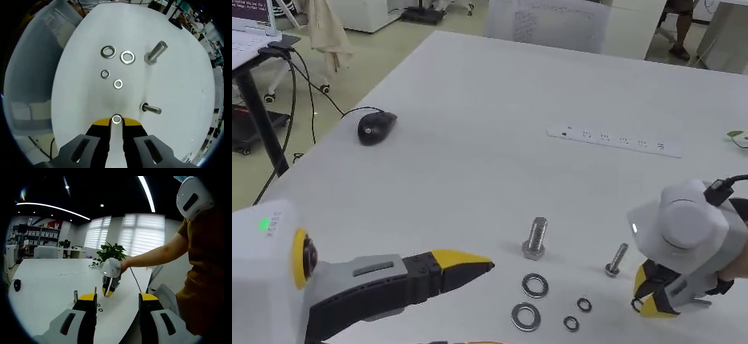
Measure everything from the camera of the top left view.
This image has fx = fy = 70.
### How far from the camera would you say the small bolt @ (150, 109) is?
10.7 centimeters

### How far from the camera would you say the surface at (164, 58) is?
16.1 centimeters

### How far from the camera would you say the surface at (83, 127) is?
13.7 centimeters

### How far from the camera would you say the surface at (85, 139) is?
5.3 centimeters

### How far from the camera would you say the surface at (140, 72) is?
15.4 centimeters

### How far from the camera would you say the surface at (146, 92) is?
14.8 centimeters

